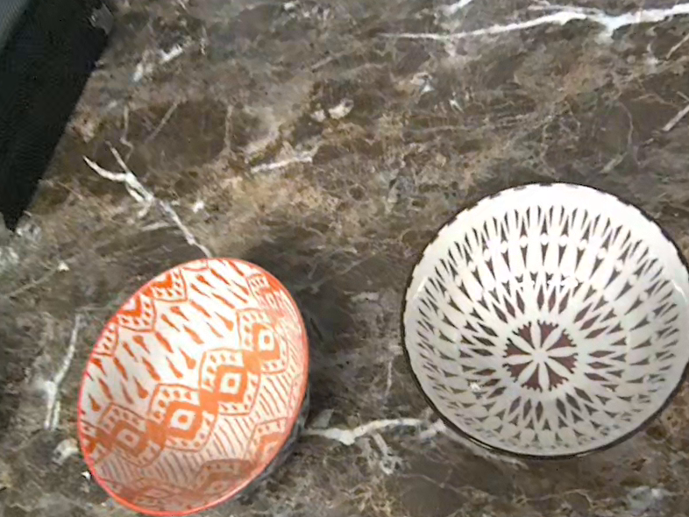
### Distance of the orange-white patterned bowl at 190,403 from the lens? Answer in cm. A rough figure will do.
Approx. 32 centimeters

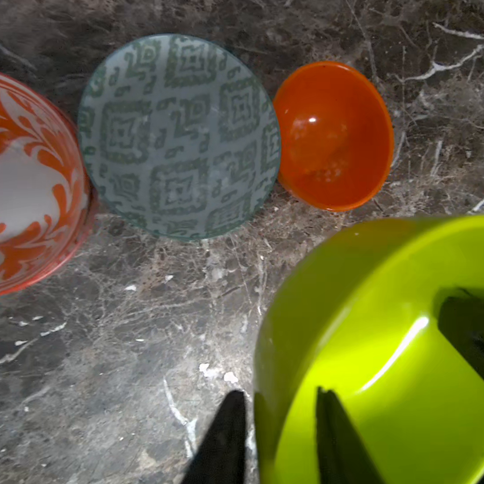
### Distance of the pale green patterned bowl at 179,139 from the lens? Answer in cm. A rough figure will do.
Approx. 23 centimeters

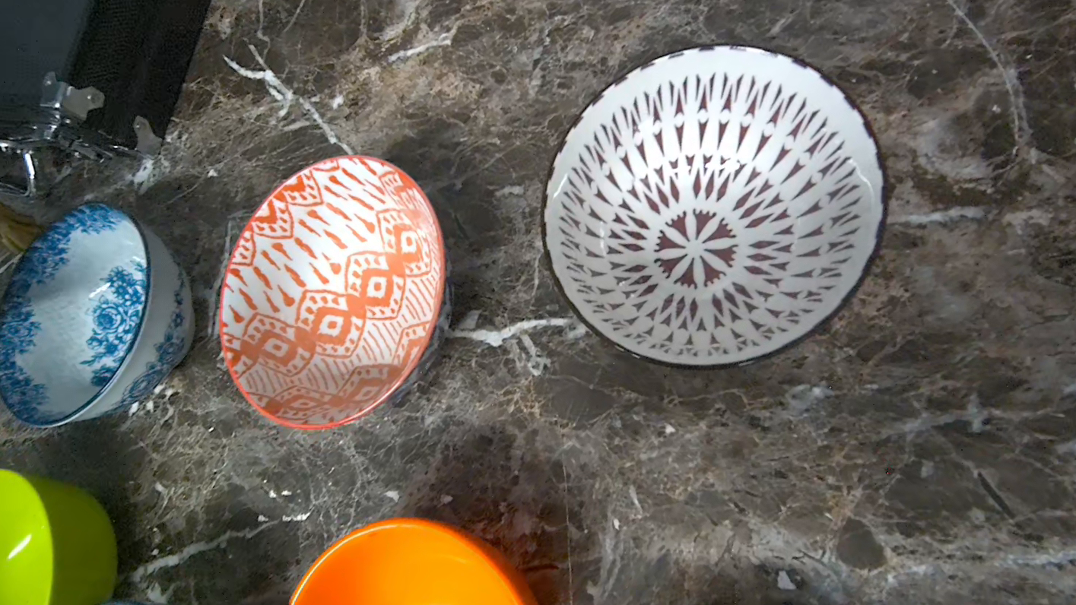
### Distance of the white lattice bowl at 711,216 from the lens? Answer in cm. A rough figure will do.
Approx. 23 centimeters

